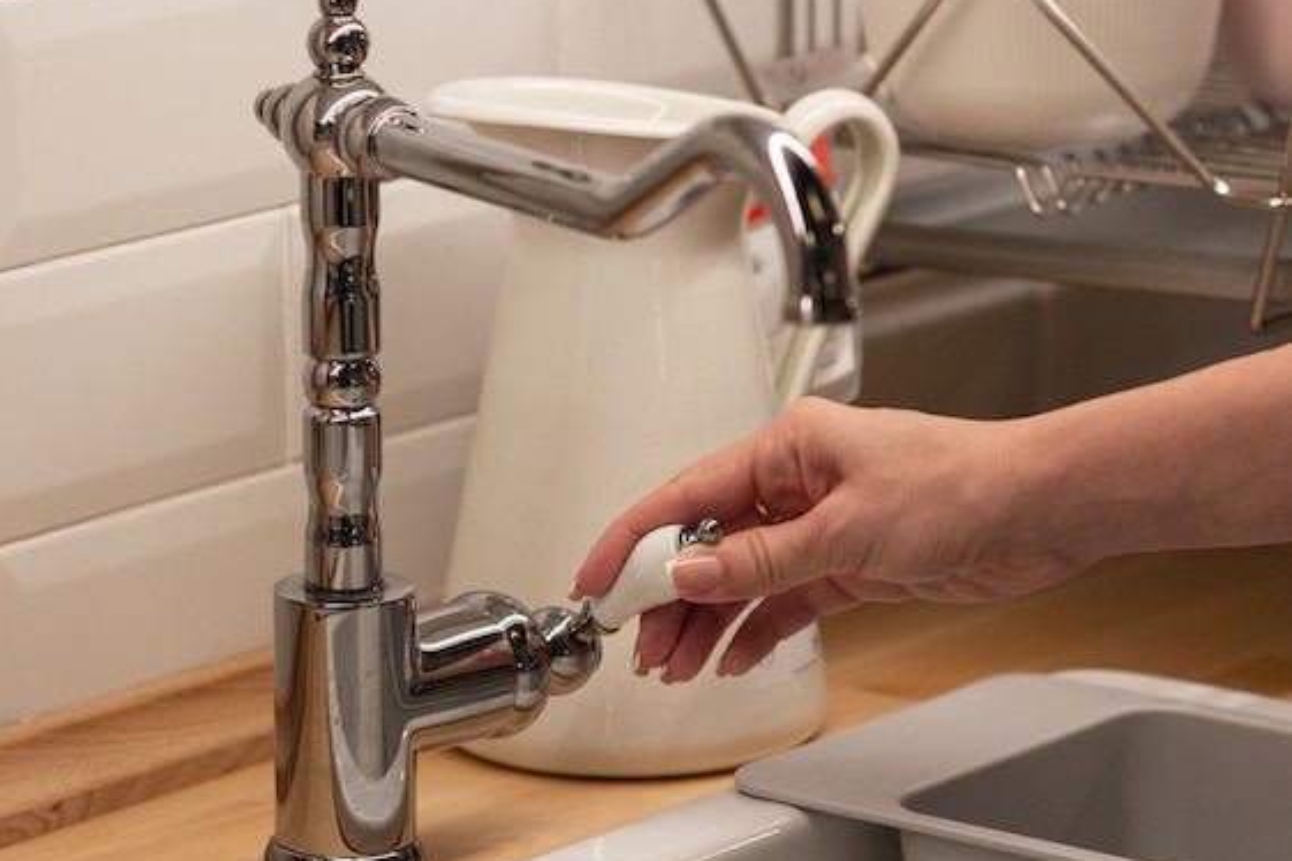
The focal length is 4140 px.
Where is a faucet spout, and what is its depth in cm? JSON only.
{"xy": [634, 187], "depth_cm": 137.9}
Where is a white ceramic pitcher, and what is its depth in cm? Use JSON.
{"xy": [636, 404], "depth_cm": 163.4}
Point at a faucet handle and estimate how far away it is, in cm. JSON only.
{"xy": [646, 576], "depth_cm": 151.8}
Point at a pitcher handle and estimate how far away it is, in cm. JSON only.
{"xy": [853, 208], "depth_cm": 171.4}
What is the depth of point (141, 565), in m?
1.69
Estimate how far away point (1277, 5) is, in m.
1.76
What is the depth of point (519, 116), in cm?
160.5
